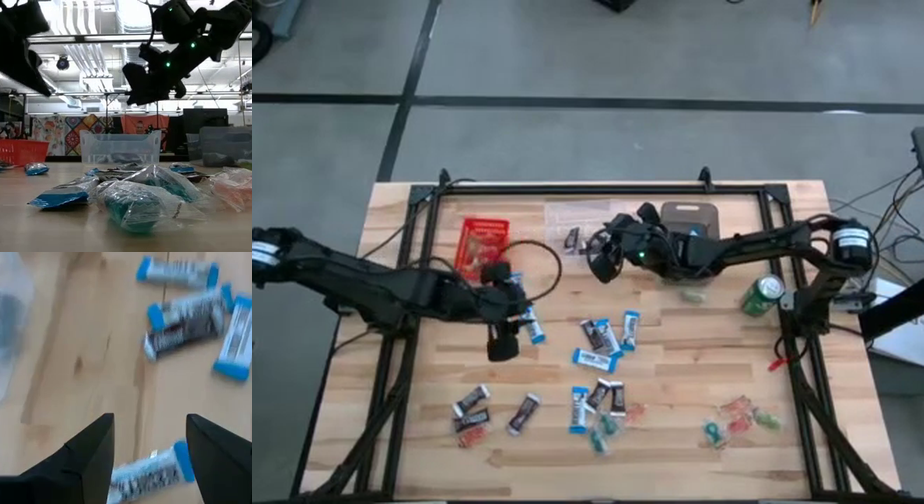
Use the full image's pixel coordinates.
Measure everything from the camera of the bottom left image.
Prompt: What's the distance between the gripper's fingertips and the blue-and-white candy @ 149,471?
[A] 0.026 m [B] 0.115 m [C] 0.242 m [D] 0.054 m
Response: [B]

